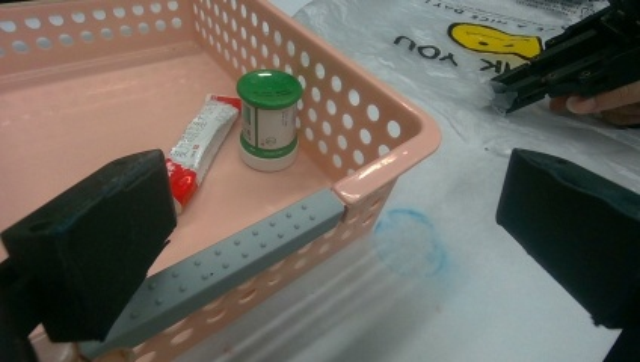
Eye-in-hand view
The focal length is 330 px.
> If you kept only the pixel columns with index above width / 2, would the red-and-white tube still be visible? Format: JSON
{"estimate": "no"}
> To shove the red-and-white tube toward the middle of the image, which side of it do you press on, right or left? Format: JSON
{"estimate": "left"}
